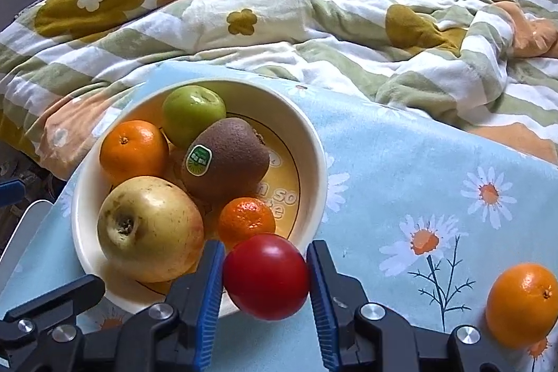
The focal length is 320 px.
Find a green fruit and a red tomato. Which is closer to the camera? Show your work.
Green fruit: pixel (190, 107), depth ≈ 23.6 cm
Red tomato: pixel (266, 274), depth ≈ 10.4 cm
Comparison: 10.4 < 23.6
Answer: red tomato
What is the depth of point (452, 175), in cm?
23.2
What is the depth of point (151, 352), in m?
0.062
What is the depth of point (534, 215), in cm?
19.9
